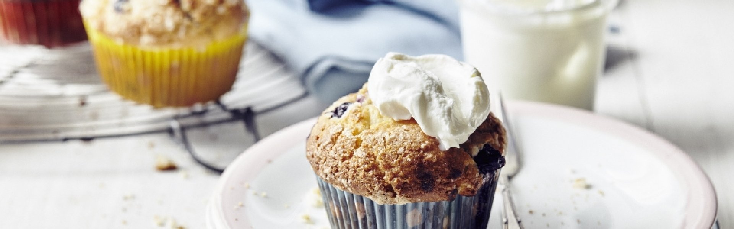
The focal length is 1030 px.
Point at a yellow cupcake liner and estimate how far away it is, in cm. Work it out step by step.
Position in the image: (167, 70)
Endpoints: (97, 67), (236, 72)
Size in pixels = √((236 - 97)² + (72 - 67)²) = 139 px
True size ≈ 6.8 cm
Depth = focal length × true size / size in pixels = 1030 × 6.8 / 139 = 50.4 cm
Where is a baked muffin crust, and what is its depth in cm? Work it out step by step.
Position in the image: (394, 155)
Endpoints: (307, 140), (492, 177)
Size in pixels = √((492 - 307)² + (177 - 140)²) = 189 px
True size ≈ 6.6 cm
Depth = focal length × true size / size in pixels = 1030 × 6.6 / 189 = 36.0 cm
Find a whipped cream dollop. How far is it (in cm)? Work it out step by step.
Position in the image: (431, 95)
Endpoints: (370, 73), (487, 115)
Size in pixels = √((487 - 370)² + (115 - 73)²) = 124 px
True size ≈ 4.4 cm
Depth = focal length × true size / size in pixels = 1030 × 4.4 / 124 = 36.5 cm
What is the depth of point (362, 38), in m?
0.549
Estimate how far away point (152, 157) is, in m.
0.501
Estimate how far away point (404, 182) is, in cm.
35.7
